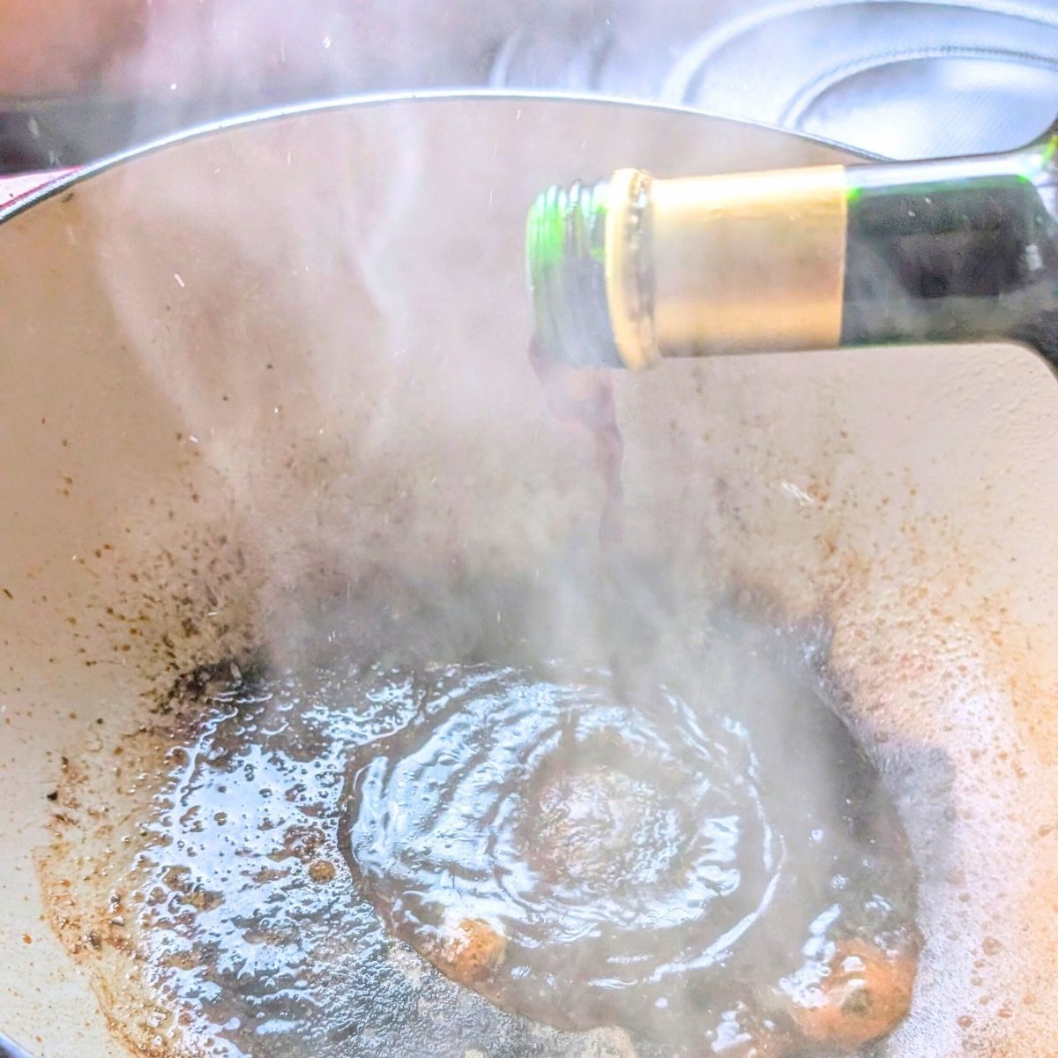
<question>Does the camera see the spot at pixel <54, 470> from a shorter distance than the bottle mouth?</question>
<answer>no</answer>
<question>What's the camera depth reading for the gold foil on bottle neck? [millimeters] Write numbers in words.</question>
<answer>two hundred forty-two millimetres</answer>
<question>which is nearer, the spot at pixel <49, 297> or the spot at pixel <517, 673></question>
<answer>the spot at pixel <49, 297></answer>
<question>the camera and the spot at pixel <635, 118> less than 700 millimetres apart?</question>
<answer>yes</answer>
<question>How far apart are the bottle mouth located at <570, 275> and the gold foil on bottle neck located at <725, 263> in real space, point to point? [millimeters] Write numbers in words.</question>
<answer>twenty-six millimetres</answer>
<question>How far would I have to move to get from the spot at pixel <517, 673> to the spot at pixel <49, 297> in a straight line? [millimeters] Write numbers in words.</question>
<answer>one hundred thirty-two millimetres</answer>
